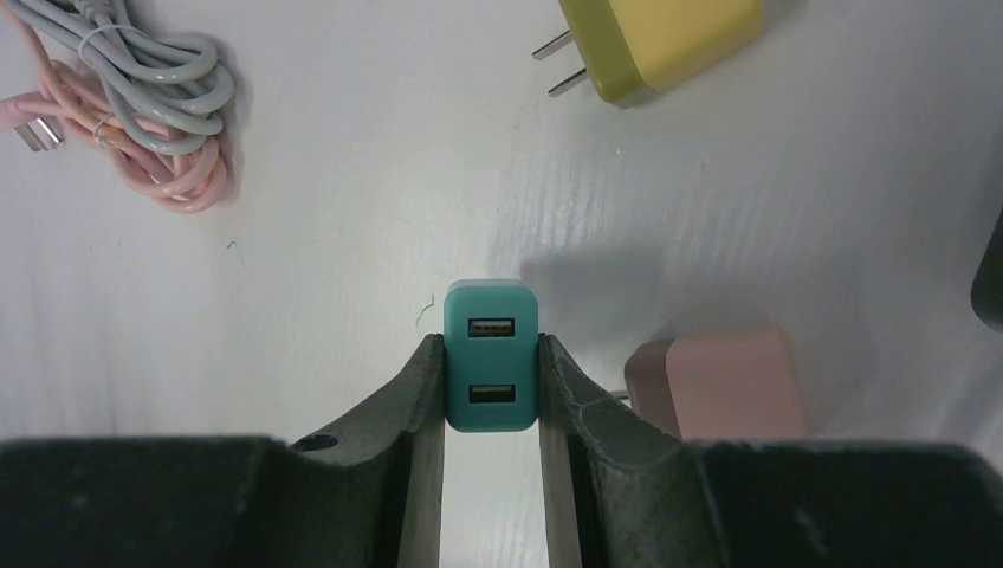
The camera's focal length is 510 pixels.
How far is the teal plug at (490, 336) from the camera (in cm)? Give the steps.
Physical size ≈ 4.0 cm
Edges: (490, 279), (490, 431)
Apparent size = 431 - 279 = 152 px
Distance = focal length × physical size / apparent size = 510 × 4.0 / 152 = 13.4 cm
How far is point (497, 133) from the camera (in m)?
0.191
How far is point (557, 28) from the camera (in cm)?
17.3
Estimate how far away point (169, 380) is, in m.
0.345
